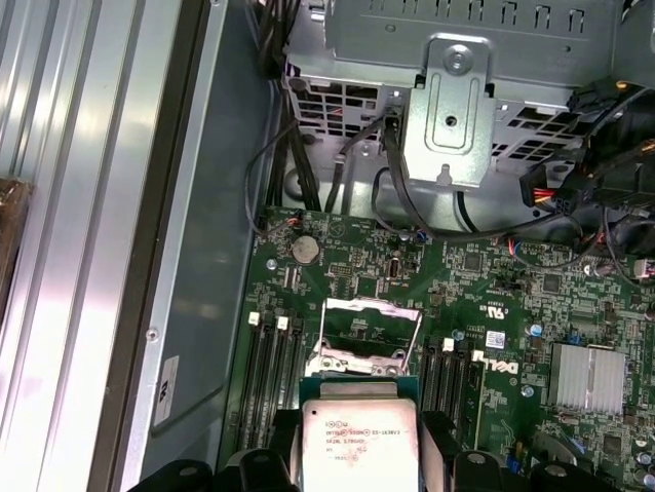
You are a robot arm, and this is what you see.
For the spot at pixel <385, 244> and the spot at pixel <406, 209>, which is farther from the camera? The spot at pixel <385, 244>
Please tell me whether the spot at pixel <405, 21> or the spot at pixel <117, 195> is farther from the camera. The spot at pixel <117, 195>
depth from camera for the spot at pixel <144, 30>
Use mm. 361 mm
